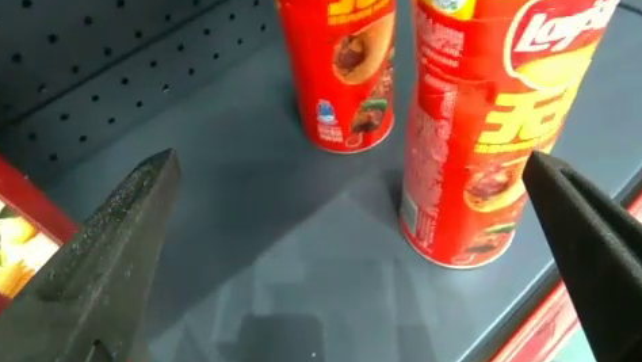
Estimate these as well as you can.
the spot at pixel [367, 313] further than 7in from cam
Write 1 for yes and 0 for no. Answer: 1
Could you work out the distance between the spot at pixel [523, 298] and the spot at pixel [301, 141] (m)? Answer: roughly 0.178m
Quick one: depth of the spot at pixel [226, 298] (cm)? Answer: roughly 25.8cm
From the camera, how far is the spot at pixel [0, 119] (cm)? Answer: roughly 28.0cm
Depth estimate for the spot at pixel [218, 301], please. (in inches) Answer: roughly 10.1in
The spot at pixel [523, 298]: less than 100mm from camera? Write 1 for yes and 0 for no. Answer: 0
